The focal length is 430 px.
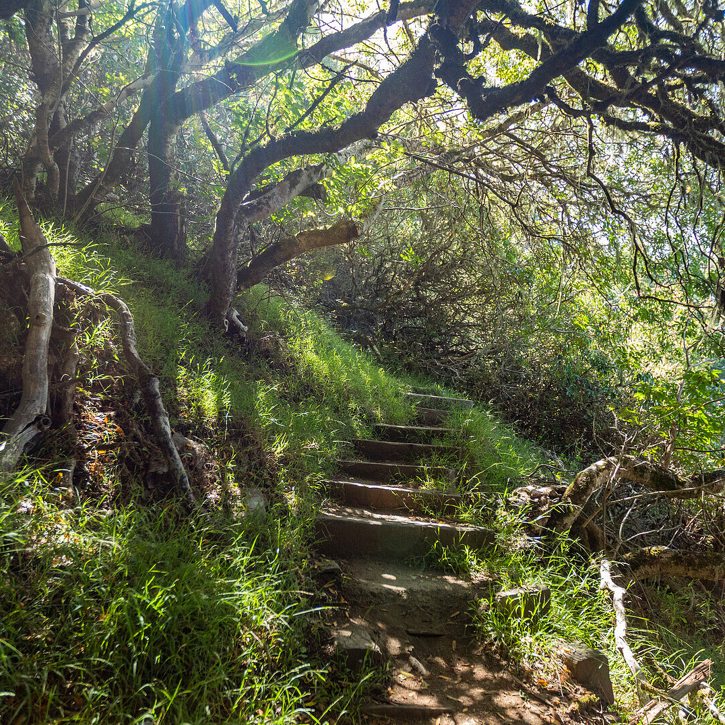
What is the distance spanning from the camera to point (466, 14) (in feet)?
10.5

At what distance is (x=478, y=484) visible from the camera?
395 centimetres

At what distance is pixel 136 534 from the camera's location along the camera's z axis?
6.75 ft

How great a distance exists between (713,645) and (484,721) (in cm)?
351

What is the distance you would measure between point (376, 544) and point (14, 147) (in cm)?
545

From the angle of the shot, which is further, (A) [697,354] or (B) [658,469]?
(A) [697,354]

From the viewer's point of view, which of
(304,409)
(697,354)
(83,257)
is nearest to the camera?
(83,257)

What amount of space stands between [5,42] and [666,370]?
11252mm

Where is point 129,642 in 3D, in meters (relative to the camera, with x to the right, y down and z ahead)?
(-0.87, 1.05, 1.61)

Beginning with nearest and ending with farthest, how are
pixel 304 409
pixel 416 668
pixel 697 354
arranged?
pixel 416 668
pixel 304 409
pixel 697 354

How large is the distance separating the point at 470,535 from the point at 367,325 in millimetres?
5956

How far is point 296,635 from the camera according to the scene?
2235 millimetres

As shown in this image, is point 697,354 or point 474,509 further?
point 697,354

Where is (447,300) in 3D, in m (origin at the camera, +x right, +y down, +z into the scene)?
(1.75, -1.29, 8.90)

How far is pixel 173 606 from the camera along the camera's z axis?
1817 millimetres

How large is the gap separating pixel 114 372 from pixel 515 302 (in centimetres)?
571

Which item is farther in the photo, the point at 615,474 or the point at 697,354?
the point at 697,354

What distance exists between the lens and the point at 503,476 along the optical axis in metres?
4.27

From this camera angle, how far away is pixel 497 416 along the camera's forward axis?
7.51 meters

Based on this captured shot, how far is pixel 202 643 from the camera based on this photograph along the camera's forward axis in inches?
70.8

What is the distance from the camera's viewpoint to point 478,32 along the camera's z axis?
3.70 m

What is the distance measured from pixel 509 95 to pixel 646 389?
2684mm

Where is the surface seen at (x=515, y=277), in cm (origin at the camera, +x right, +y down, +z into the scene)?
(230, -128, 644)
